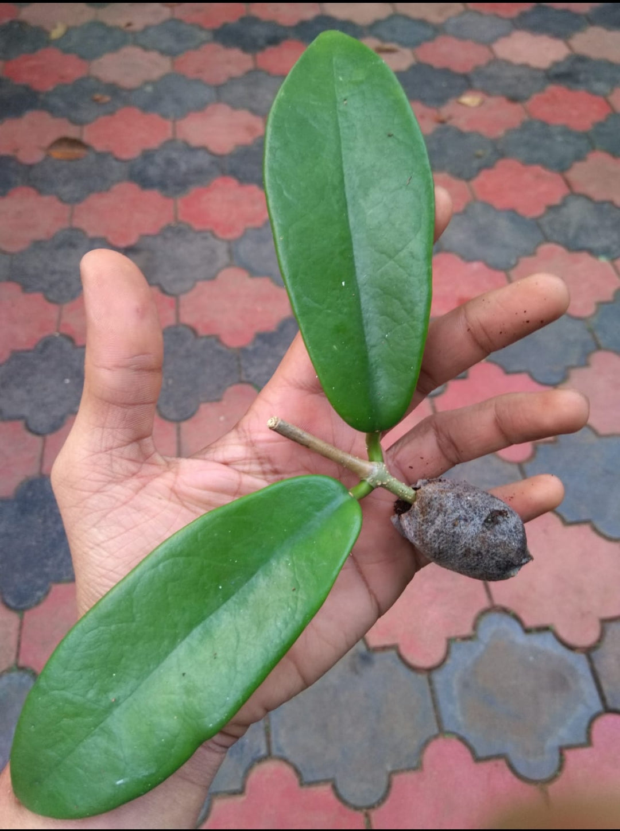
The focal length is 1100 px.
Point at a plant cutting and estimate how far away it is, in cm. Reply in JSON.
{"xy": [290, 521], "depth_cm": 29.2}
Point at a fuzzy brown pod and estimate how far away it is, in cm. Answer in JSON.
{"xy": [463, 528], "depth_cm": 30.7}
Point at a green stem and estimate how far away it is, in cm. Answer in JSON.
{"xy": [348, 462], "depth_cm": 31.5}
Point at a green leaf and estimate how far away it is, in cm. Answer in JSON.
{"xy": [354, 224], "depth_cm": 30.0}
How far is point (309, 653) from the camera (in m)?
0.335
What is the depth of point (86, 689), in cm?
27.8
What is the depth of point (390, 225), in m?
0.300
